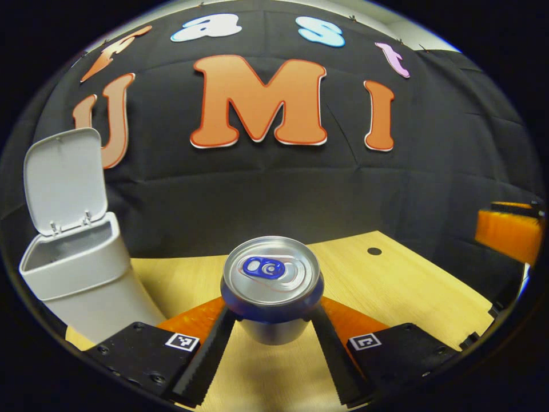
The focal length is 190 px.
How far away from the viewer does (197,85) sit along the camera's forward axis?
13.27 inches

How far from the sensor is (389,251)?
0.557 metres

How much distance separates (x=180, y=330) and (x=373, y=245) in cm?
69.2

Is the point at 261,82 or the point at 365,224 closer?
the point at 261,82

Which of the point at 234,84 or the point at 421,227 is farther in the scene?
the point at 421,227

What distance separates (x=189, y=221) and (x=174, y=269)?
0.637 ft

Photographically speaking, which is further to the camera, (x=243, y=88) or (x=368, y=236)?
(x=368, y=236)

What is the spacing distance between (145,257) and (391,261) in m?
0.867

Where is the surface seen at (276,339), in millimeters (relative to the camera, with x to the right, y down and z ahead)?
(3, 119, 109)

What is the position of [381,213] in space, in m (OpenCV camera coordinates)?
(0.438, 0.032, 0.657)

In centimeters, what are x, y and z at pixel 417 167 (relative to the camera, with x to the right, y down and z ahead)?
(62.6, -19.0, 60.4)

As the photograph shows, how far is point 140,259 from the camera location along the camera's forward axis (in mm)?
519

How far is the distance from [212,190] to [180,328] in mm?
436

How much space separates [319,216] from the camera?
1.941ft

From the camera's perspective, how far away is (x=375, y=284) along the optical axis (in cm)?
41.2

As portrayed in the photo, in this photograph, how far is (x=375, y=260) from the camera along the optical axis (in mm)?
519

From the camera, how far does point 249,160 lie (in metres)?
0.462

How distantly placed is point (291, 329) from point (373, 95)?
2.257 feet

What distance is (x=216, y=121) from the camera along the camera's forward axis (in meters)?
0.394

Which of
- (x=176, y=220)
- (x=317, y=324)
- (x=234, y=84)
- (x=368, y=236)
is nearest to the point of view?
(x=317, y=324)

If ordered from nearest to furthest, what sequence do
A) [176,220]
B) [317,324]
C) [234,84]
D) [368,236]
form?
[317,324]
[234,84]
[176,220]
[368,236]

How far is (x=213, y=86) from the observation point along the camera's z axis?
347 mm

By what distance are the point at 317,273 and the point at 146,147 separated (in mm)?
510
